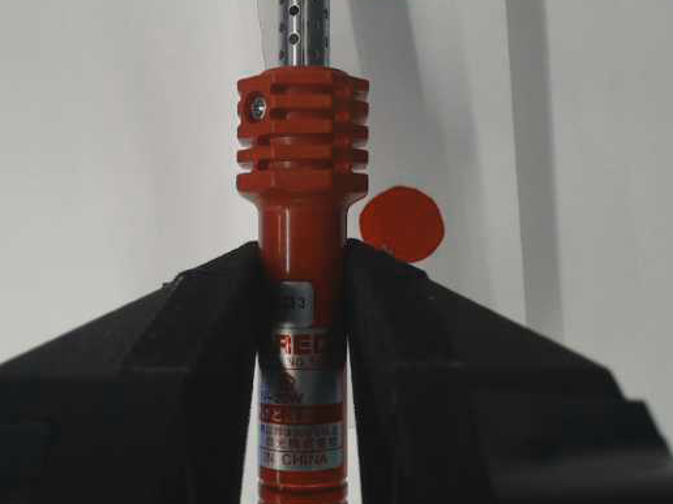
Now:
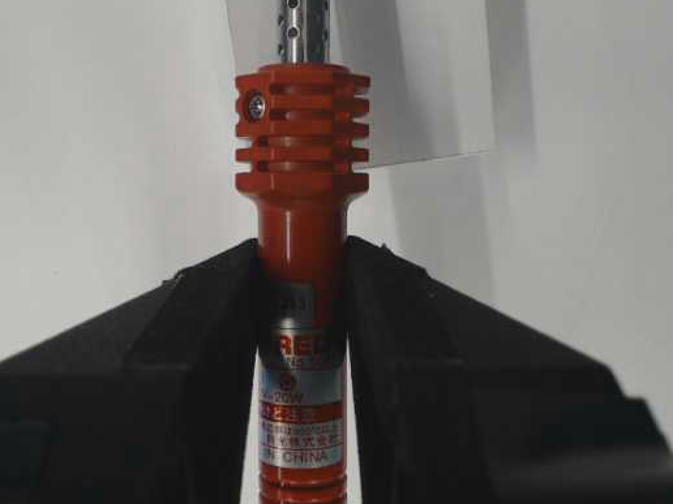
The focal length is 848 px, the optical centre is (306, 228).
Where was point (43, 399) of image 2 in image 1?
on the gripper
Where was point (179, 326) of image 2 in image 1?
on the gripper
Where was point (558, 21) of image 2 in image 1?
[592, 271]
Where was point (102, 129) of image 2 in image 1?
hidden
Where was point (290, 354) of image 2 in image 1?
moved
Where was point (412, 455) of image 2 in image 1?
on the gripper
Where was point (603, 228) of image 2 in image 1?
hidden
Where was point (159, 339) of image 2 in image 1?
on the gripper
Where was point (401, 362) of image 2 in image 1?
on the gripper
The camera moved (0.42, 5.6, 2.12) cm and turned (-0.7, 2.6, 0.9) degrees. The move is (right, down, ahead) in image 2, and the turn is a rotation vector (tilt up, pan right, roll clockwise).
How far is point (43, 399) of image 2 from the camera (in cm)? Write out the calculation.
Match in image 1: it moves with the camera, so can't triangulate
Estimated depth ≈ 8.0 cm
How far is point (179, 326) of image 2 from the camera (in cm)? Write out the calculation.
Match in image 1: it moves with the camera, so can't triangulate
Estimated depth ≈ 10.2 cm
